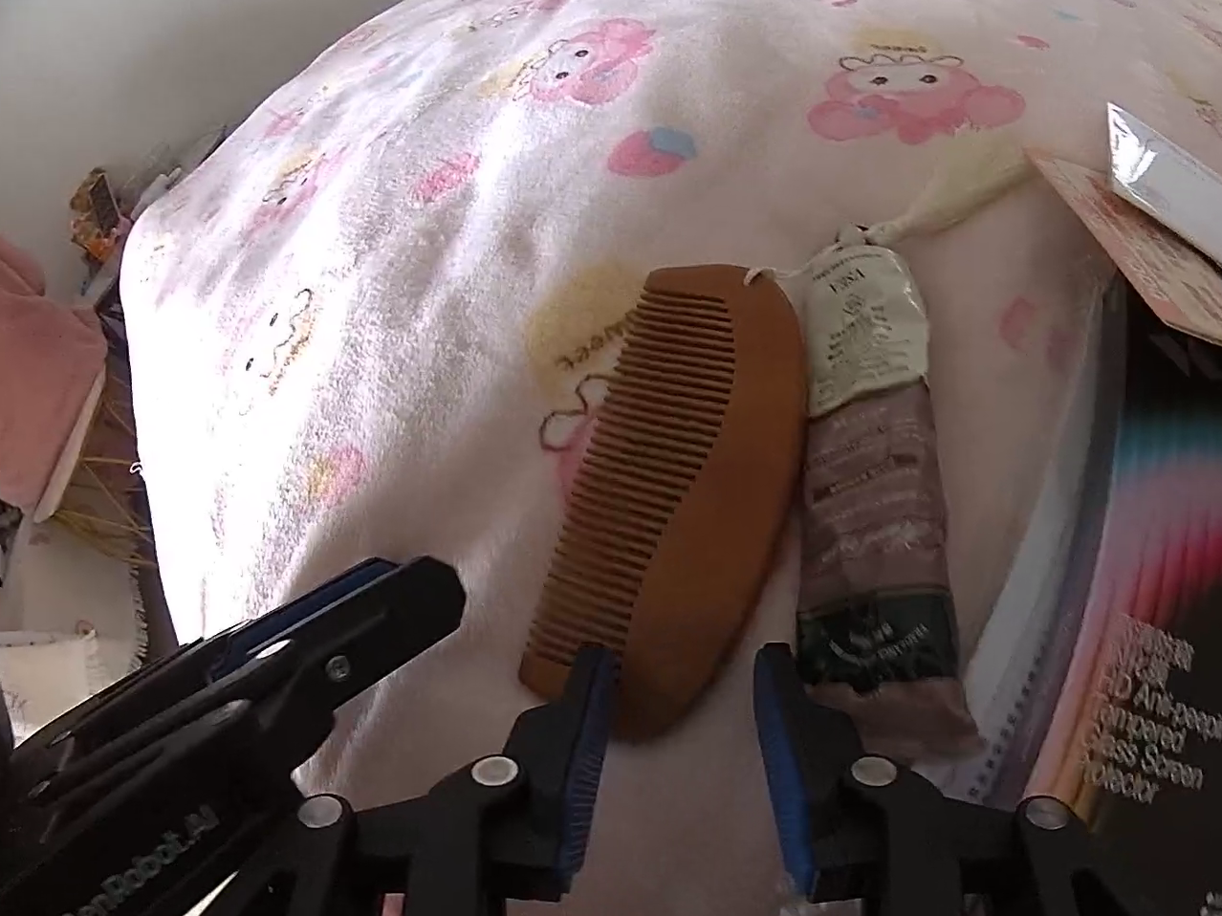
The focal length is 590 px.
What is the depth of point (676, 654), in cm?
11.6
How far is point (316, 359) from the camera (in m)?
0.175
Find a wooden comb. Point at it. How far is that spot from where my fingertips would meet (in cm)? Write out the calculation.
Where the fingertips would meet: pixel (686, 668), depth ≈ 12.9 cm
Wooden comb: pixel (691, 463), depth ≈ 12.9 cm
Forward = object depth − fingertip depth = 12.9 − 12.9 = 0.0 cm
Right of the fingertips ≈ 0.1 cm
Down from the fingertips ≈ -4.6 cm
Distance = √(forward² + right² + down²) = √(0.0² + 0.1² + (-4.6)²) = 4.6 cm
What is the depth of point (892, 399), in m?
0.125
